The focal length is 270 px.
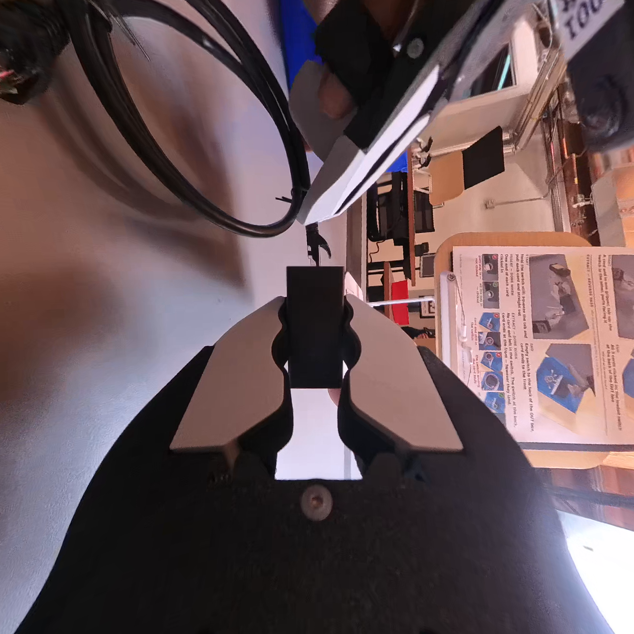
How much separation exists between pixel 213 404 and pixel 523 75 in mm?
6055

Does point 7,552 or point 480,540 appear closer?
point 480,540

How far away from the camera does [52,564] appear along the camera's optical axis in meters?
0.082

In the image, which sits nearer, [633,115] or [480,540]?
[480,540]

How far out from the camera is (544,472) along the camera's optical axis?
325.7 cm

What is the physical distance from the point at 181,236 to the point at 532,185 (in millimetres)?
5772

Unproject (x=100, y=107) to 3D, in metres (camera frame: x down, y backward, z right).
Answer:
(-0.077, -0.098, -0.080)

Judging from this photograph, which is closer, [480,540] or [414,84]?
[480,540]

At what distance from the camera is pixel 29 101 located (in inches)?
3.14

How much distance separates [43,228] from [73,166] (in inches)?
0.96

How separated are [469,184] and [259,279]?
2.121 meters

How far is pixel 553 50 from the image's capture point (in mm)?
3067

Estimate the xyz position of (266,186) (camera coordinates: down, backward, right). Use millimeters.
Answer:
(-104, -210, -40)

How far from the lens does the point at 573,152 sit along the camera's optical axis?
3.433 meters

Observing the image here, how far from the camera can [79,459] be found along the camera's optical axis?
8.9 cm

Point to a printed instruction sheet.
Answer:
(548, 343)

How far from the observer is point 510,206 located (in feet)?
14.101

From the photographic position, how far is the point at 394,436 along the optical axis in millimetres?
65
